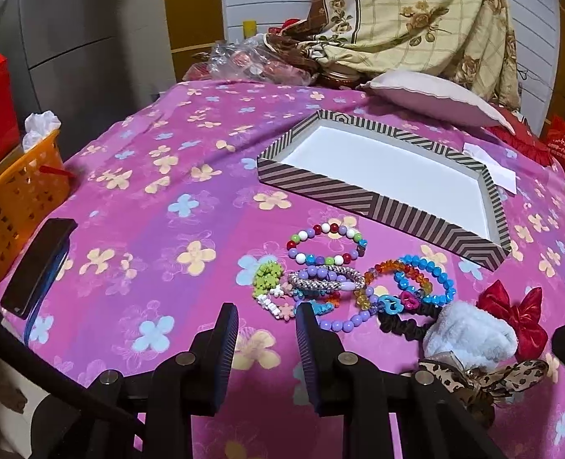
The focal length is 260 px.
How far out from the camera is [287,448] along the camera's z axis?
127 millimetres

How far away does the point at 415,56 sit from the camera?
0.708 metres

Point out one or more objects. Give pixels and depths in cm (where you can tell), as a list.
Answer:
- dark flat case (38, 265)
- black scrunchie (405, 325): 18.3 cm
- empty striped tray (375, 209): 27.2 cm

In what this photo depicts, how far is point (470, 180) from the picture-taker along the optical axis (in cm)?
36.4

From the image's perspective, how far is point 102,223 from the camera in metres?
0.278

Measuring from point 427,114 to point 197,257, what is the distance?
2.154 ft

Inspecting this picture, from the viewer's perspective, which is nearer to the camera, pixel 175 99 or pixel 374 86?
pixel 374 86

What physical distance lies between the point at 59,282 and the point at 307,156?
1.266 ft

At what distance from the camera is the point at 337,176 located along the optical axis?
344mm

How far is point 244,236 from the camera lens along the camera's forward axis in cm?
26.7

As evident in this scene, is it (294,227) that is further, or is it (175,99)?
(175,99)

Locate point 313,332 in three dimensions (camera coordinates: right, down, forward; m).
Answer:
(0.013, 0.040, 0.095)

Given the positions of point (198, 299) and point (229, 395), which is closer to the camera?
point (229, 395)

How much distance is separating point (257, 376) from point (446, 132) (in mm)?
673

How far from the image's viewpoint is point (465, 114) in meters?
0.483

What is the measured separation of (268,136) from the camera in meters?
0.420

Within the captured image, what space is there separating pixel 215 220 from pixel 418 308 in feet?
0.752

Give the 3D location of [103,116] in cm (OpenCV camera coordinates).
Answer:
(-90.7, -60.3, 98.9)
